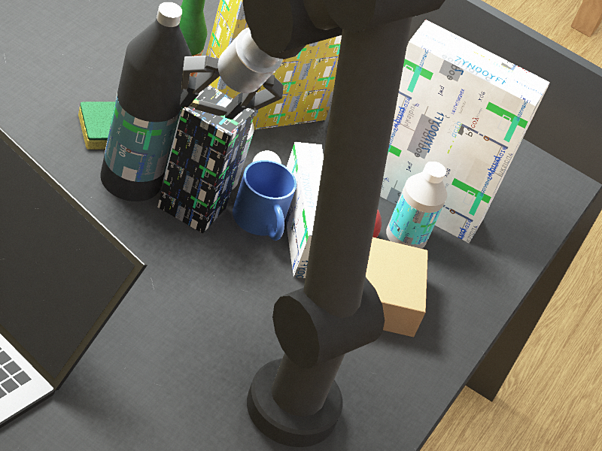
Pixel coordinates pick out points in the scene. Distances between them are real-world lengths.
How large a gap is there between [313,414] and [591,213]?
85.5 cm

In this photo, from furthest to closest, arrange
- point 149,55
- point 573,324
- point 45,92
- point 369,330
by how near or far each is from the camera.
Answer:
point 573,324 > point 45,92 > point 149,55 > point 369,330

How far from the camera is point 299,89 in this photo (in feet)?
7.23

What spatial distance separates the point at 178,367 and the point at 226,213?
0.948 feet

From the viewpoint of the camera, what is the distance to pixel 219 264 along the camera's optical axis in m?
2.03

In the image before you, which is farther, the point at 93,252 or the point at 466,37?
the point at 466,37

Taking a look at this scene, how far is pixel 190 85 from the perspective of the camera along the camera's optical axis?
5.867 ft

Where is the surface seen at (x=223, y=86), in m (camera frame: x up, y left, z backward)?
(0.199, 0.111, -2.130)

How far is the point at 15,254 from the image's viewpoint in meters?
1.84

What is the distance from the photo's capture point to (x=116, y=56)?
2.27 metres

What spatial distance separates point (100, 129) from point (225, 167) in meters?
0.23

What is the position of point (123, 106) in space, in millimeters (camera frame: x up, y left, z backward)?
(158, 234, -1964)

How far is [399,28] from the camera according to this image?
59.00 inches

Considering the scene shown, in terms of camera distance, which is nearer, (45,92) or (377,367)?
(377,367)

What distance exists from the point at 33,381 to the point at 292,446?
330 millimetres

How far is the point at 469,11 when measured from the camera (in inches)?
95.14

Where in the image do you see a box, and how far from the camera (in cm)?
(204, 161), 197.9 cm

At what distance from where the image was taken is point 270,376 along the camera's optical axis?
1877mm
